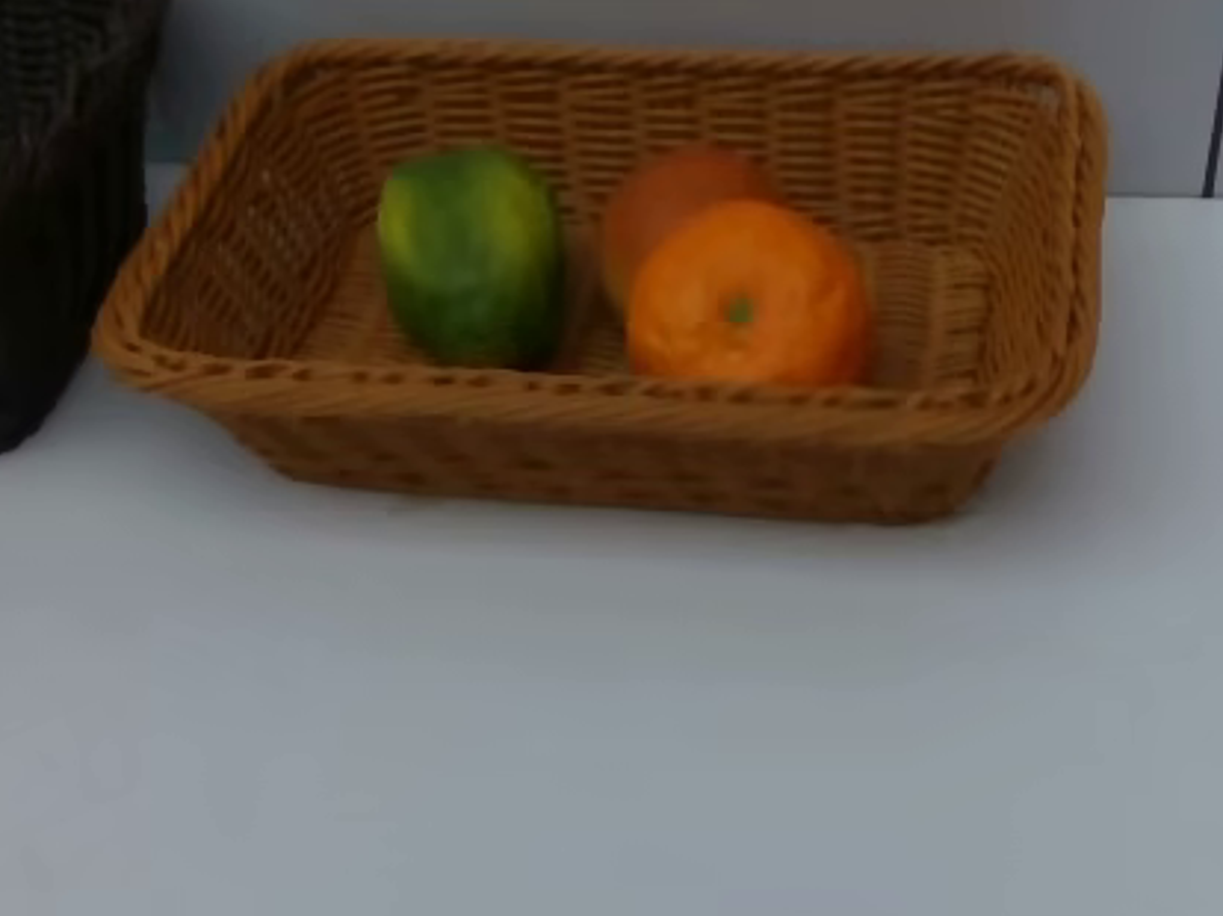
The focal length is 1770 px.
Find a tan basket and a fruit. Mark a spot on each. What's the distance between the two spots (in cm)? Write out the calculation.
Tan basket: at (958, 166), depth ≈ 62.4 cm
Fruit: at (471, 240), depth ≈ 55.6 cm
Gap in the image plane ≈ 16.6 cm
Depth gap = 62.4 − 55.6 = 6.8 cm
Straight-line distance = √(gap in the image plane² + depth gap²) = √(16.6² + 6.8²) = 17.9 cm
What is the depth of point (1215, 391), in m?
0.59
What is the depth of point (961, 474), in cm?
52.3
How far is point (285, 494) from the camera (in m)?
0.59
